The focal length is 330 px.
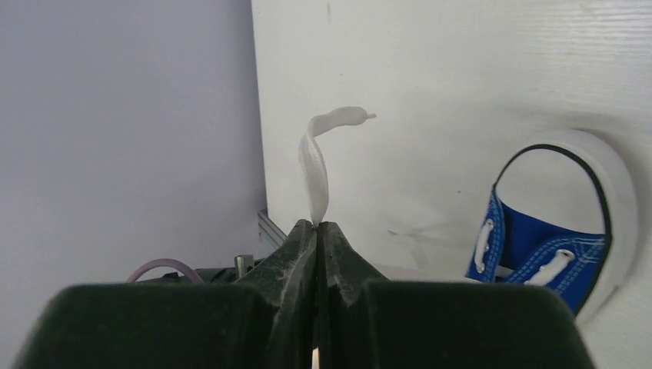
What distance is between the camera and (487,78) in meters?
0.27

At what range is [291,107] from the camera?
1.867ft

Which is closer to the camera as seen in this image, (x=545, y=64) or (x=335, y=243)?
(x=335, y=243)

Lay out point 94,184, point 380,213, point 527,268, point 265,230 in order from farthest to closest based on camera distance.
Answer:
point 265,230 > point 94,184 > point 380,213 > point 527,268

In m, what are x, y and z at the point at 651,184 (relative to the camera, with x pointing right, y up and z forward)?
(0.196, -0.001, 0.196)

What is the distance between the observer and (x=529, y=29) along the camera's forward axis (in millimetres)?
234

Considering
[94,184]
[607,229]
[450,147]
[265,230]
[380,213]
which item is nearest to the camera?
[607,229]

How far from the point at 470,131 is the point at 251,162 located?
58.2cm

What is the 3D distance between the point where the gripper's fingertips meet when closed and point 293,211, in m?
0.52

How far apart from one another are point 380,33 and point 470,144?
158 millimetres

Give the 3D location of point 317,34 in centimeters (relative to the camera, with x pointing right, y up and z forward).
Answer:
(-0.7, 20.6, 45.7)

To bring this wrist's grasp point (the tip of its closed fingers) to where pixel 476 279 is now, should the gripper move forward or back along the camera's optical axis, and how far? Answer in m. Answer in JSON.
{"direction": "forward", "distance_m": 0.109}

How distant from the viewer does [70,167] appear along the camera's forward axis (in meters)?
0.60

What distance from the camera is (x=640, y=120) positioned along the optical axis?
7.65 inches

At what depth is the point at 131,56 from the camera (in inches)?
23.38

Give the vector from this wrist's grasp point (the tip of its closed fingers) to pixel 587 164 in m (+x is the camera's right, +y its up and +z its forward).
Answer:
(0.158, 0.029, 0.043)

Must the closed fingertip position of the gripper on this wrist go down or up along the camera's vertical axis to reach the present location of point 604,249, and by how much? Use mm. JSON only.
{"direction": "down", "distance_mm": 22}

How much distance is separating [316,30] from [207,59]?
306mm

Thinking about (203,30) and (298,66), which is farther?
(203,30)

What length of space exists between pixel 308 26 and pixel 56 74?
433 millimetres

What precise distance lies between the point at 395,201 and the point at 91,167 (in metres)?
0.57

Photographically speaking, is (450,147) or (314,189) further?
(450,147)

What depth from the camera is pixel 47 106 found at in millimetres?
555

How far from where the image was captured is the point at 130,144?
2.100 ft

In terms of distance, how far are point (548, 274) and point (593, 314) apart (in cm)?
6.0

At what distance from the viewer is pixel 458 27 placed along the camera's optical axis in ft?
0.91

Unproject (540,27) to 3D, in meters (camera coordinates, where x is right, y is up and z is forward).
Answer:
(0.151, 0.108, 0.227)
